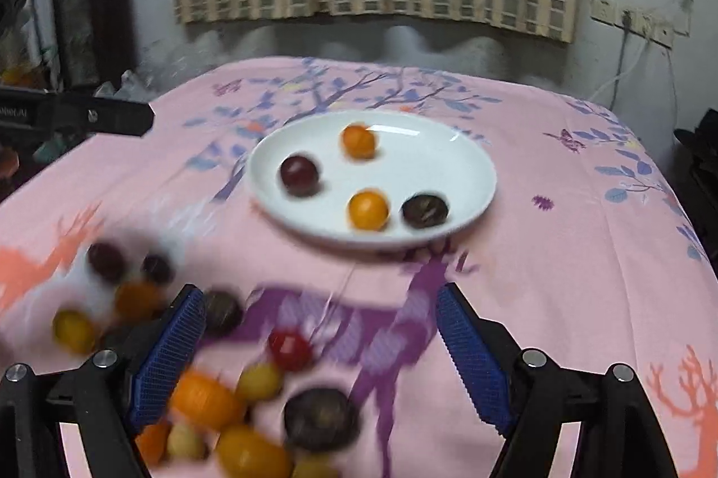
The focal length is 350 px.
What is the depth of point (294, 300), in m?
0.245
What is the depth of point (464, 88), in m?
0.586
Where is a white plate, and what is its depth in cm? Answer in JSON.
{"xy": [424, 155], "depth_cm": 39.3}
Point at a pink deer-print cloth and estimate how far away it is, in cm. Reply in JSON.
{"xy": [583, 256], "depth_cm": 24.7}
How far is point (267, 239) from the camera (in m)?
0.300
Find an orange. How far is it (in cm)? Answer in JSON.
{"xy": [368, 207], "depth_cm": 28.0}
